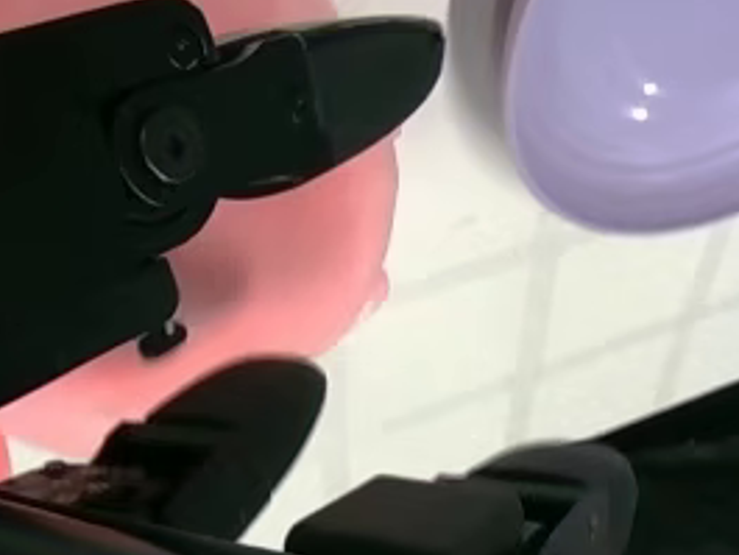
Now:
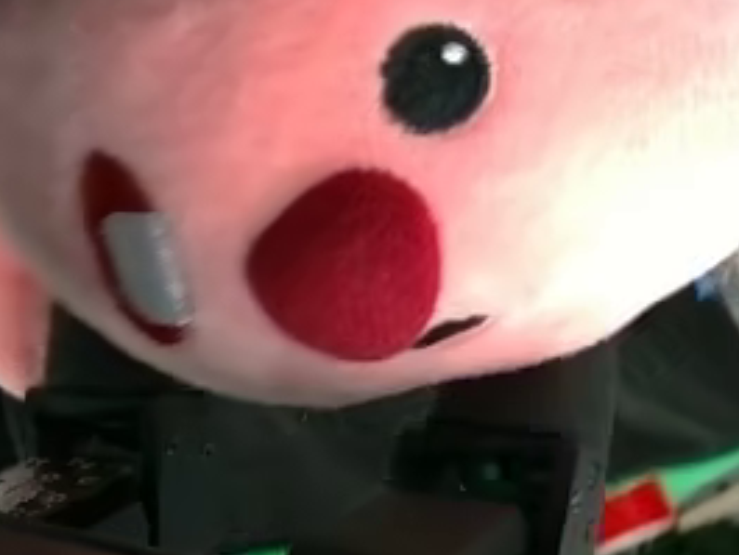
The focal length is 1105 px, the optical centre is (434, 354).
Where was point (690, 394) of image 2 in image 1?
out of view
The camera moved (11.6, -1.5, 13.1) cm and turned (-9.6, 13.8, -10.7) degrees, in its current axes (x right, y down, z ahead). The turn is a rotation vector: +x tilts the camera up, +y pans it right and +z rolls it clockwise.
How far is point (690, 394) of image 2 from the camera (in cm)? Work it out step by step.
Match in image 1: out of view, so can't triangulate
Depth by eye ≈ 104.7 cm
